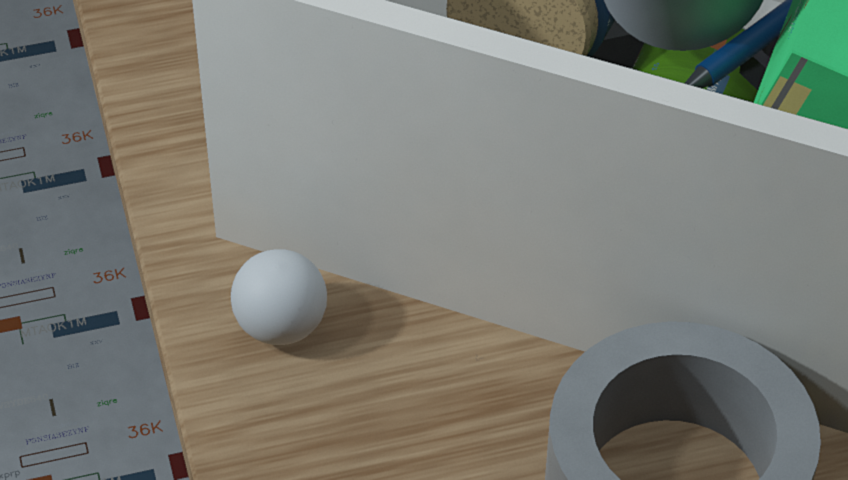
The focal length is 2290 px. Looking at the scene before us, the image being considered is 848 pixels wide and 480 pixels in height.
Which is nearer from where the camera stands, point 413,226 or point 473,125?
point 473,125

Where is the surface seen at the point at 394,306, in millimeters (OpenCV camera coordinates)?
(-13, 30, 1046)

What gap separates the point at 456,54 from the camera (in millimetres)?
919

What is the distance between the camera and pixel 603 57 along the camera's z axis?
3.699 ft

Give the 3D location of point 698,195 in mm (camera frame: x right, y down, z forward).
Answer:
(111, -18, 926)

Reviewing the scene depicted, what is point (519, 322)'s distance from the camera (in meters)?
1.033

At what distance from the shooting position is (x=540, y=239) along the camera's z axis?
98.4 centimetres

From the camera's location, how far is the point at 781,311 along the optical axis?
0.959 m

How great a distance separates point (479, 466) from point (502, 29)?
20.4 centimetres

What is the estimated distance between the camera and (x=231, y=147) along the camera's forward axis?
40.09 inches

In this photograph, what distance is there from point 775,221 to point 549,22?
0.566 feet

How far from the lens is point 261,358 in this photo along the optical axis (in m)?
1.027

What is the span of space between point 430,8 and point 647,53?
14.3 cm

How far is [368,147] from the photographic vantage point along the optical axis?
98.2 centimetres

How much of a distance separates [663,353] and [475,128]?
0.412 feet

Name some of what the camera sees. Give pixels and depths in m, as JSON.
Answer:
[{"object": "ball", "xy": [278, 297], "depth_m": 1.001}]

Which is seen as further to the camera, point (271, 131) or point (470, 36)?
point (271, 131)

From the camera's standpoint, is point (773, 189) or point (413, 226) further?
point (413, 226)
